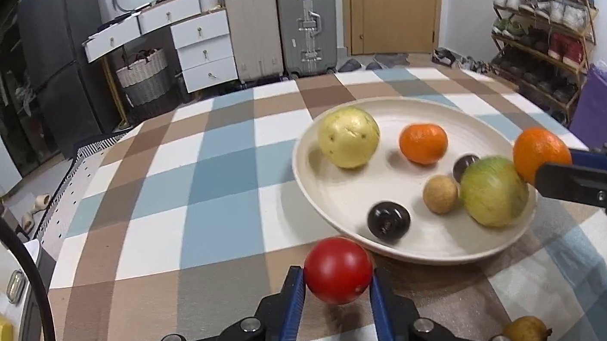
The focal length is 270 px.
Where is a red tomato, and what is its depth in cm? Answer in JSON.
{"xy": [338, 270], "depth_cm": 11.9}
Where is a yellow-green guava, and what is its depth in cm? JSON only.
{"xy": [349, 136], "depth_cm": 21.5}
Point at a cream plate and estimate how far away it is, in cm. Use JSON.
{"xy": [301, 160], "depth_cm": 23.5}
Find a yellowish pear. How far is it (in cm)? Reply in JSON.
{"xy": [526, 336], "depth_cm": 11.1}
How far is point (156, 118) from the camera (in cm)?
39.6
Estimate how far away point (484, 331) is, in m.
0.14
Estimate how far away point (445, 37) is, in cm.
220.2
